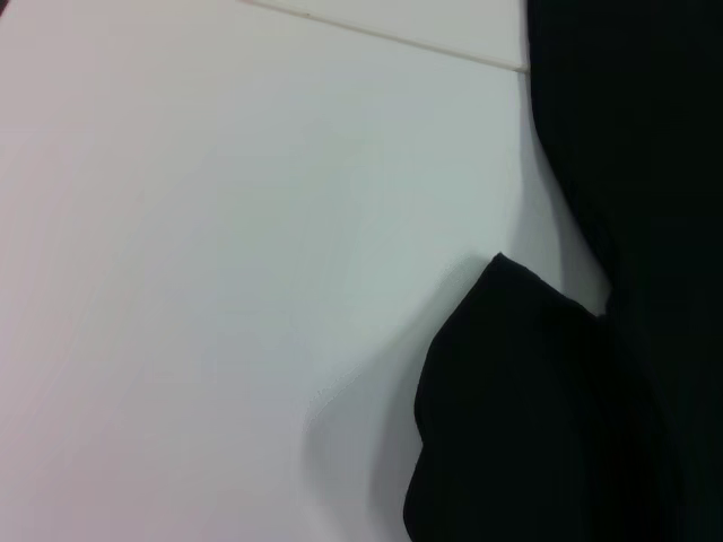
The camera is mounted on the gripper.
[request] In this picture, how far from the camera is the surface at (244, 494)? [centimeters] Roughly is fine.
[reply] I'd say 20 cm.
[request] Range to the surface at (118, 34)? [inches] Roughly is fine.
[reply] It's about 11 in away.
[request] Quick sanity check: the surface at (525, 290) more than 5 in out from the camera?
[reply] Yes.
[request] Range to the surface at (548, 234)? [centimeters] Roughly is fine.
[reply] 28 cm.
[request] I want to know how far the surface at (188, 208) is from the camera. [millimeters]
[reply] Approximately 247 mm.
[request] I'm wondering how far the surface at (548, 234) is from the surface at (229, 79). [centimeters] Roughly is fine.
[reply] About 14 cm.
